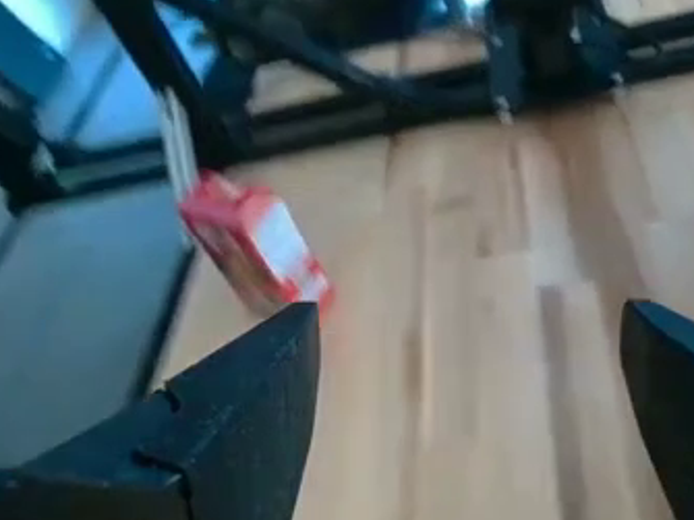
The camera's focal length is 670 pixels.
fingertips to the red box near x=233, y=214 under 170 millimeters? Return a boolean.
false

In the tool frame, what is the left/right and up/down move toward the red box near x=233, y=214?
left 138 millimeters; down 112 millimeters

